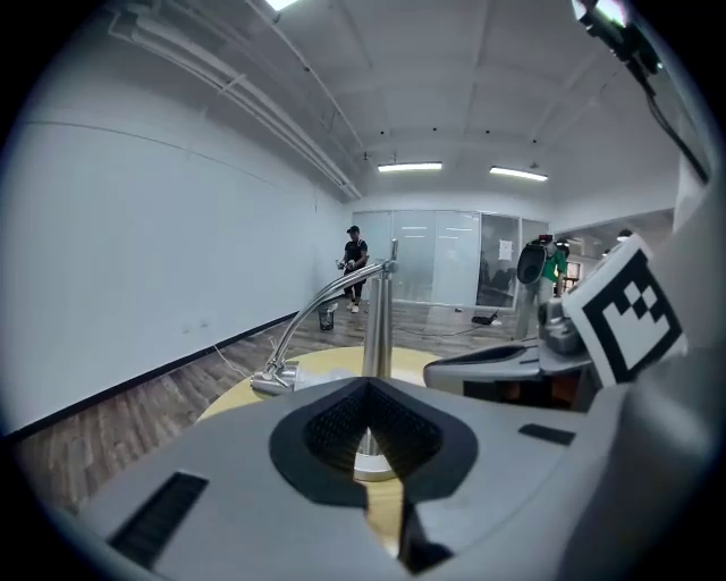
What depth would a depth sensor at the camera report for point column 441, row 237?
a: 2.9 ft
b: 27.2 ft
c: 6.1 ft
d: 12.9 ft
d: 12.9 ft
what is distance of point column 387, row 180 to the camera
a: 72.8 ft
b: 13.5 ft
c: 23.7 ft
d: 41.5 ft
b: 13.5 ft
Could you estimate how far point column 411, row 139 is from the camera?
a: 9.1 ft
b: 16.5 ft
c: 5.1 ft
a: 9.1 ft
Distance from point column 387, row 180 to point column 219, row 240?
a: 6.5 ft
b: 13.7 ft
b: 13.7 ft
